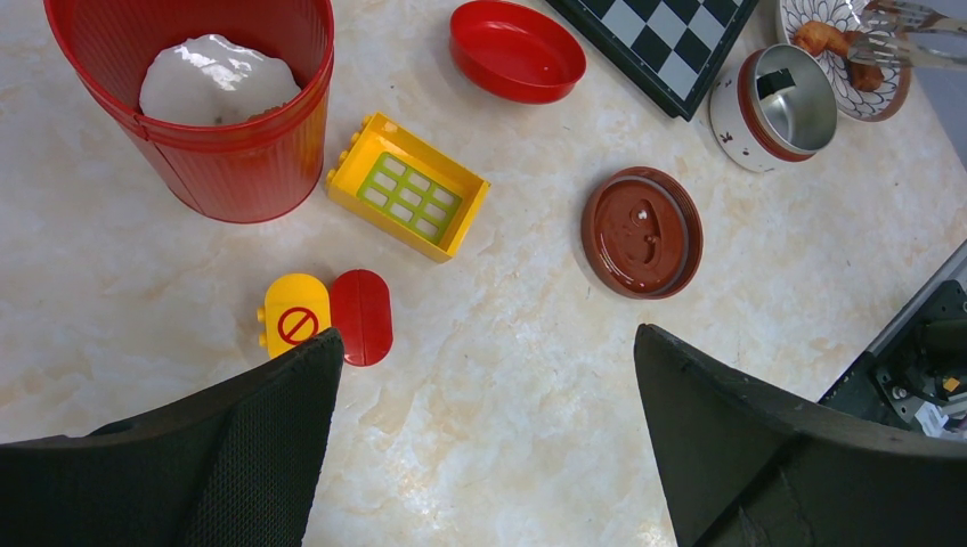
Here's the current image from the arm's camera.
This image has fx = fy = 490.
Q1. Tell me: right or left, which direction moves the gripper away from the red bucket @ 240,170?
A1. right

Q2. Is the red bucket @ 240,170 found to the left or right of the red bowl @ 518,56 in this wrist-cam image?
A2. left

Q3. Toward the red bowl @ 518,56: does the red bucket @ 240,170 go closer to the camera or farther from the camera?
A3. farther

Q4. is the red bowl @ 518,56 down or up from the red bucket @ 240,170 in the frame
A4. up

